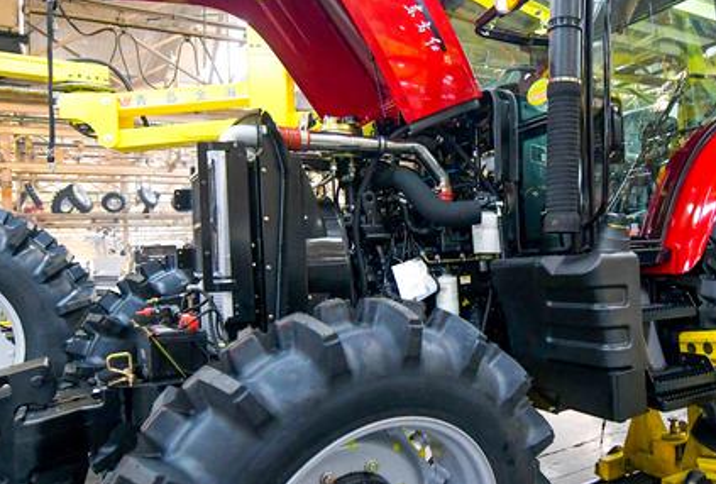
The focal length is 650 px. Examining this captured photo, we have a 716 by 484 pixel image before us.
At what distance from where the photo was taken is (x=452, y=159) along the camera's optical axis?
2.59 meters

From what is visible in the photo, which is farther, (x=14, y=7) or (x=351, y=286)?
(x=14, y=7)

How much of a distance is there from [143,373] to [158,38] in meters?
10.7

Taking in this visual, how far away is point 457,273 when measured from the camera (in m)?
2.47

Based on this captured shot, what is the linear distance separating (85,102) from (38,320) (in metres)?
2.74

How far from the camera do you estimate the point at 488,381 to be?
1645 millimetres

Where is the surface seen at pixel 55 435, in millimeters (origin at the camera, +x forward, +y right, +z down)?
(2005, -788, 530)

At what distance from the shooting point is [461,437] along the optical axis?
1.62 meters

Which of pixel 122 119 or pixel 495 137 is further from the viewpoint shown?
pixel 122 119

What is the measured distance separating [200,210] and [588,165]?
124 centimetres

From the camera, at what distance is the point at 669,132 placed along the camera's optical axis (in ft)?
8.75

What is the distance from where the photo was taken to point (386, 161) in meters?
2.39

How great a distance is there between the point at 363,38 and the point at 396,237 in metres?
0.73

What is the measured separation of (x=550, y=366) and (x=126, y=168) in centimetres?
1197

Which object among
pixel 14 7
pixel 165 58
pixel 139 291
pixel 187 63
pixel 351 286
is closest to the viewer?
pixel 351 286

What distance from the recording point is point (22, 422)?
1.99m

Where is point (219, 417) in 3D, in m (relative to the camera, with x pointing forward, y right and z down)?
(1.46, -0.27, 0.37)

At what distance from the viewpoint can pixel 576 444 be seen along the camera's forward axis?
403 centimetres

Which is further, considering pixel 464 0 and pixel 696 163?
pixel 464 0

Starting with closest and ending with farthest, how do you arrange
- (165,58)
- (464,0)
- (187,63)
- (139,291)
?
1. (464,0)
2. (139,291)
3. (165,58)
4. (187,63)

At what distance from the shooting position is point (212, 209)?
7.11 feet

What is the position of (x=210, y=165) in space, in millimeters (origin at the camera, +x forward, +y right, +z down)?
(2171, -425, -239)

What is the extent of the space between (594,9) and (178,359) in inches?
72.5
